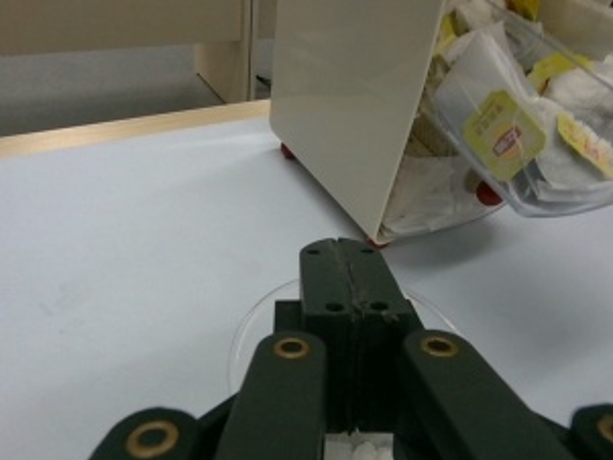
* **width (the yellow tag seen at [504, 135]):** 3.0 cm
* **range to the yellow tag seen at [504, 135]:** 18.3 cm
